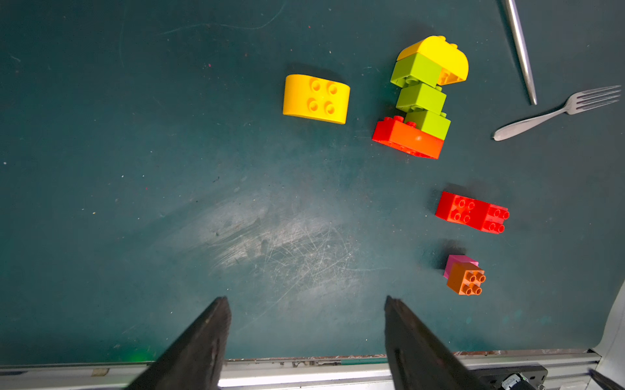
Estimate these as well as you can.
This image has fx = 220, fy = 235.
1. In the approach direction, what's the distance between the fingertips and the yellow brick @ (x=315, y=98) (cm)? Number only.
14.5
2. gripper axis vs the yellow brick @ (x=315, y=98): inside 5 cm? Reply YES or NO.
NO
